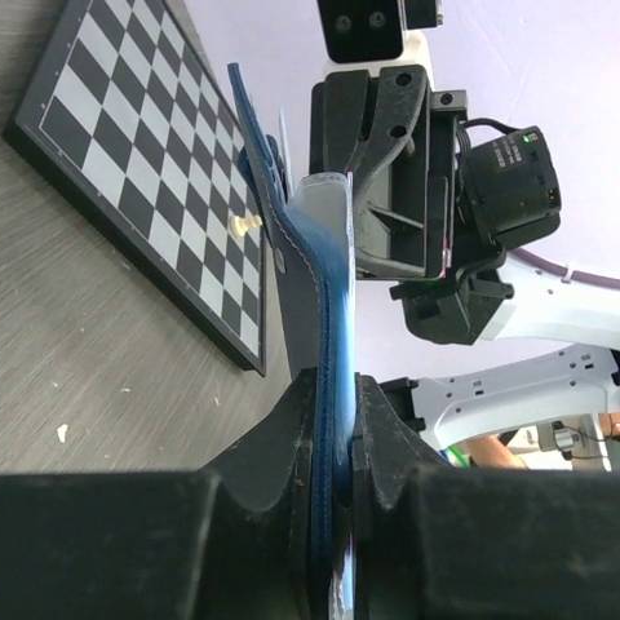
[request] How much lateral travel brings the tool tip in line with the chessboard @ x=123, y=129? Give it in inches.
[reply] 6.3 in left.
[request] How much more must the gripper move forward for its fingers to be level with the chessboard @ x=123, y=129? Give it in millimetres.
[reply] Around 290 mm.
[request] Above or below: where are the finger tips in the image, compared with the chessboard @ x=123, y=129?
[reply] Below.
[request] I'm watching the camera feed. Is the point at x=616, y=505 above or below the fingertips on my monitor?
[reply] Below.
